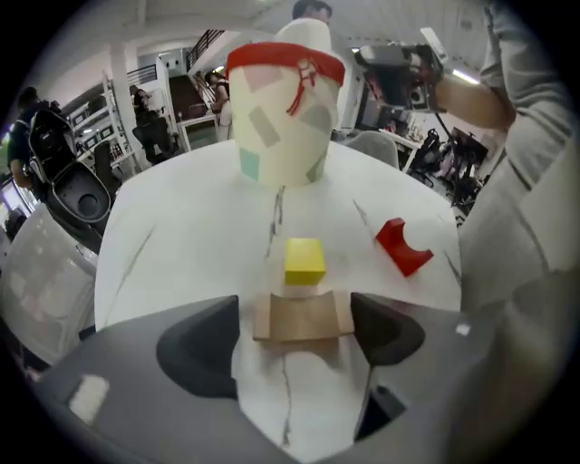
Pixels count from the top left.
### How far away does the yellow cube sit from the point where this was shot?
~103 millimetres.

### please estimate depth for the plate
Not in this picture.

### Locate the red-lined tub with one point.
(281, 136)

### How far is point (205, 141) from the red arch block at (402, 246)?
~3552 millimetres.

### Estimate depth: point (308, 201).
~200 millimetres.

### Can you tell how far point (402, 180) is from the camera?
~302 millimetres.

